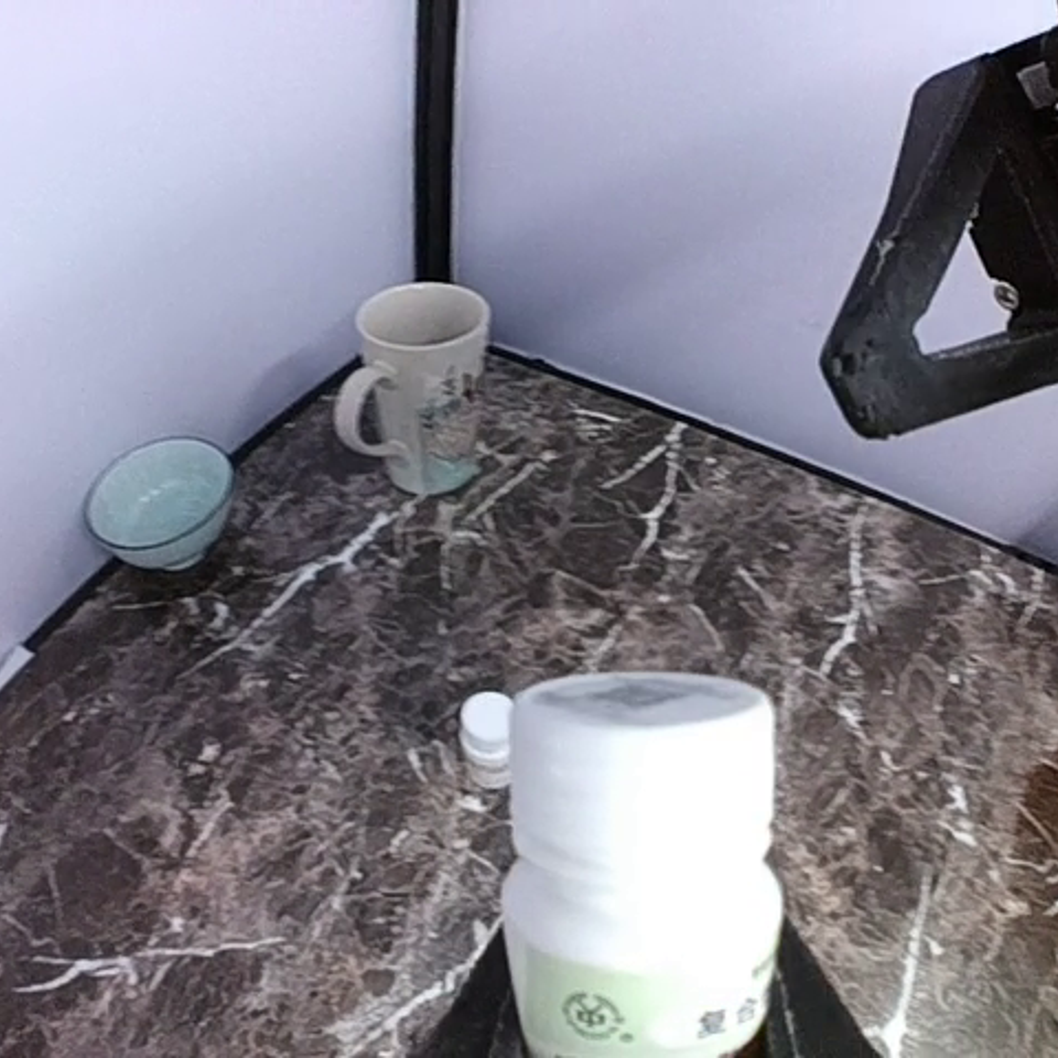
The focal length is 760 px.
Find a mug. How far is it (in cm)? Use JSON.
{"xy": [437, 386], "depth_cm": 49.1}
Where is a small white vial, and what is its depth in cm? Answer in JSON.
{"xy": [486, 710], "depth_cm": 38.0}
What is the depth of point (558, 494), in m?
0.58
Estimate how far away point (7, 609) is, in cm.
41.2
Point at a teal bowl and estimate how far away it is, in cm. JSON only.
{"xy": [157, 505], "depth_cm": 48.2}
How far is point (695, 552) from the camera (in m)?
0.56
